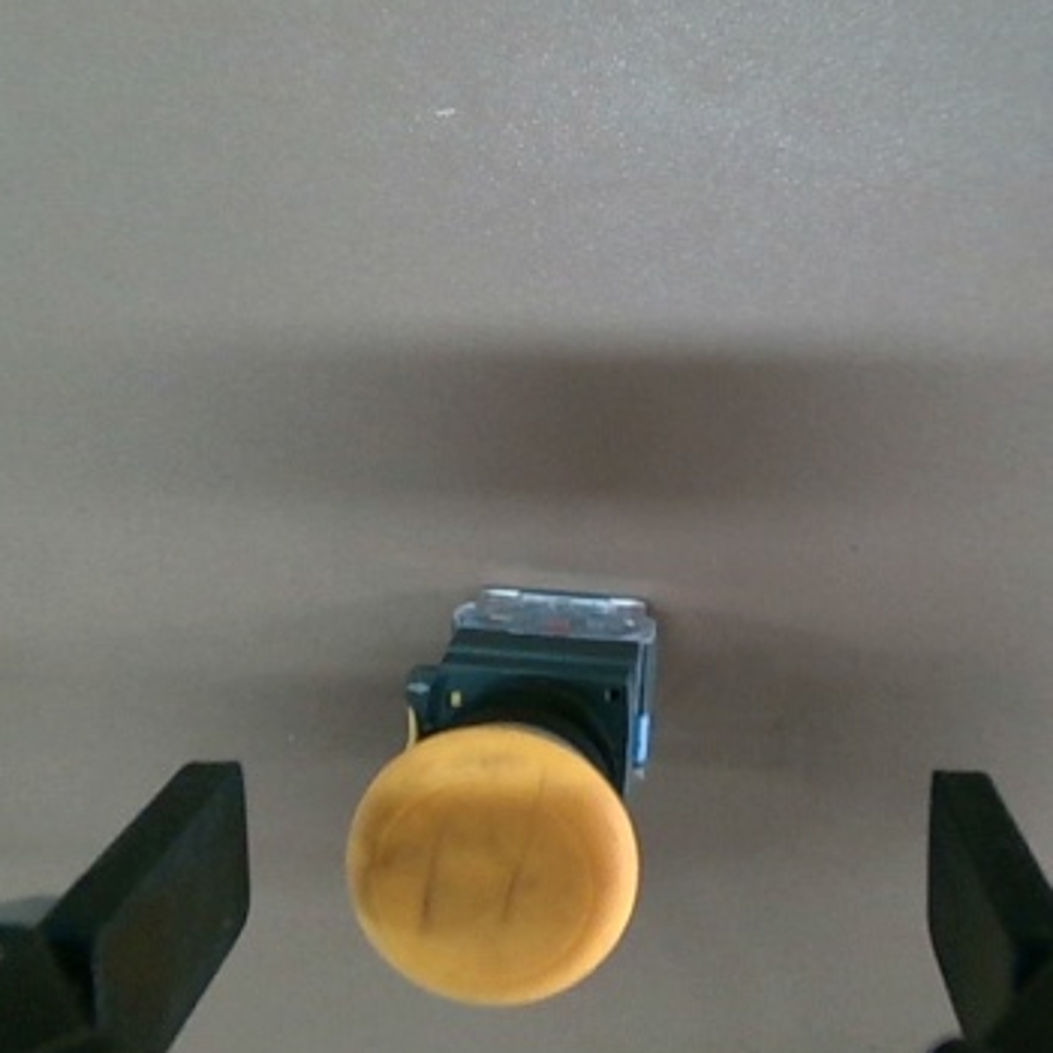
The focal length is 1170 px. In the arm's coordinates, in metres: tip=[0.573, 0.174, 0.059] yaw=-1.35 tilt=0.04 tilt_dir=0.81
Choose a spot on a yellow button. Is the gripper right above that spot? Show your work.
Yellow button: at (491, 840)
Where the gripper would land: (598, 801)
Offset right in the image ≈ -0.013 m
Offset up in the image ≈ 0.002 m
Image right, in the arm's axes = (cos(yaw), sin(yaw)) = (cos(-1.35), sin(-1.35)) = (0.219, -0.976)
Image up, in the arm's axes = (-sin(yaw), cos(yaw)) = (0.976, 0.219)
Move = offset right × image right + offset up × image up = -0.013 × (0.219, -0.976) + 0.002 × (0.976, 0.219) = (-0.001, 0.013) m
New position = tip + move = (0.573, 0.174) + (-0.001, 0.013) = (0.572, 0.187) m
Distance to move = √((-0.001)² + 0.013²) = 0.013 m
Lined up (within 0.02 m)? 0.013 < 0.02, so yes
